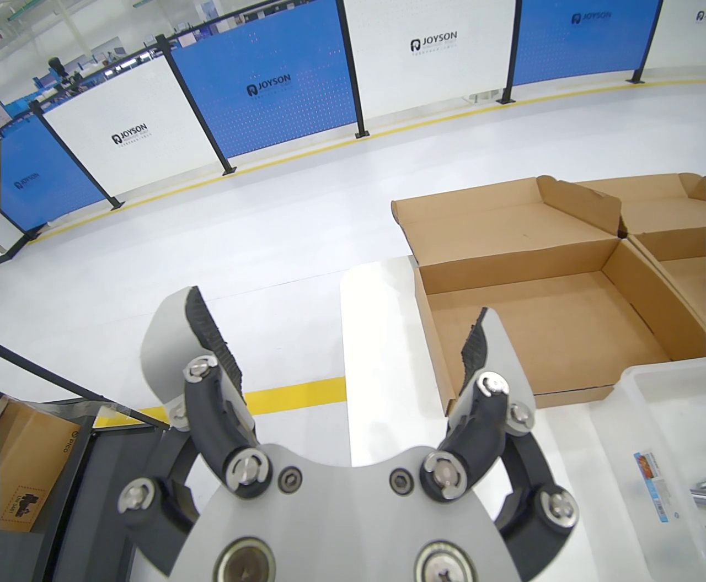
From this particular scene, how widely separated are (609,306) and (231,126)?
2901 mm

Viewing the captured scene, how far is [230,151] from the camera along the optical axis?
2.51 meters

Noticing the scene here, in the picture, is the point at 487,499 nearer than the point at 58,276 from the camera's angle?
Yes

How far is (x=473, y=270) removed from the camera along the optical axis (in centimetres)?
43.2

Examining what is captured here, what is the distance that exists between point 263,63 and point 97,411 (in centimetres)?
257.2

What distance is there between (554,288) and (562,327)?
76 millimetres

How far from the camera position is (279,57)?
2.01m

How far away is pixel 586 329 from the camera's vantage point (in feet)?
1.19

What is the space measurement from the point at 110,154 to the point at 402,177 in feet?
9.20

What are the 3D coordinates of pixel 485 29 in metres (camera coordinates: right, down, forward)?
(1.149, -2.143, 1.932)

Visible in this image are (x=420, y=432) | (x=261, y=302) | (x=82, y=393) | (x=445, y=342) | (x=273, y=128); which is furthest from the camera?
(x=273, y=128)

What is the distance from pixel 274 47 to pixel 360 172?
119.7cm

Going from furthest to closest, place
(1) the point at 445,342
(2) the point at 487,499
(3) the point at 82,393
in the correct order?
(3) the point at 82,393 > (1) the point at 445,342 > (2) the point at 487,499

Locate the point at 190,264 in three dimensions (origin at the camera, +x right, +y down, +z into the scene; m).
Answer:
(-1.036, -0.222, 1.782)

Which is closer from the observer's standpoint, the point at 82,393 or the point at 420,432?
the point at 420,432

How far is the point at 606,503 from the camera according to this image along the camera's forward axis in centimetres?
24.0

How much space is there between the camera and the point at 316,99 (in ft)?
7.38

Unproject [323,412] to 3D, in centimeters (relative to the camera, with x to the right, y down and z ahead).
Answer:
(-7.1, 45.5, 103.5)

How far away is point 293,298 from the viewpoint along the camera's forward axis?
4.612 ft

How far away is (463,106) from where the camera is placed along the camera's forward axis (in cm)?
245.0

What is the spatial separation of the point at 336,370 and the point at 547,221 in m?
0.88

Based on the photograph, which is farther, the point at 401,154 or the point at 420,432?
the point at 401,154

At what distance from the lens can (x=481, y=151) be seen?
187.2cm
